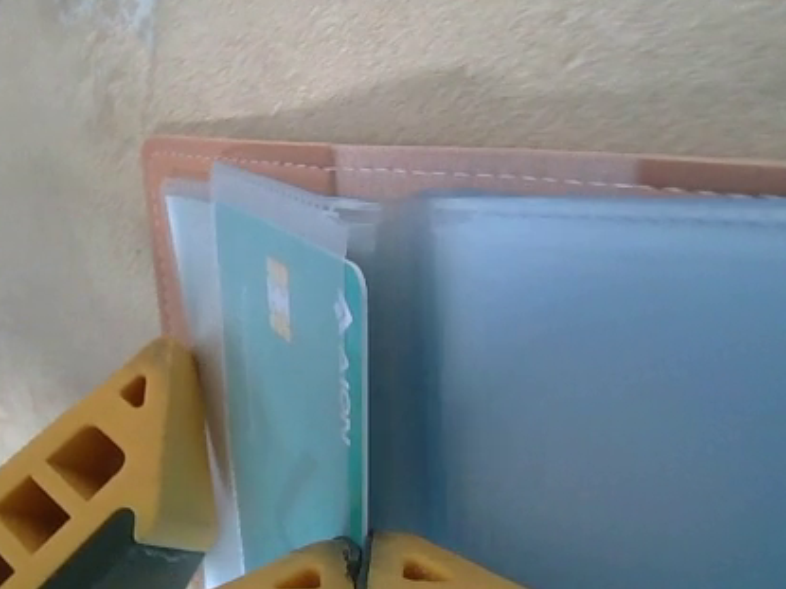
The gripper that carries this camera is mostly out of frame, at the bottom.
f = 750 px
> how far forward along the approach axis is the teal card at (x=292, y=298) relative to the finger tips
(A) 3 centimeters
(B) 2 centimeters
A
> Operator check: the teal card at (x=292, y=298) left or right of TCP?
(A) left
(B) right
A
> I'd like to know the vertical offset, gripper frame, from my fingers' line to the teal card at (x=292, y=298).
(A) down: 2 centimeters
(B) up: 2 centimeters
B
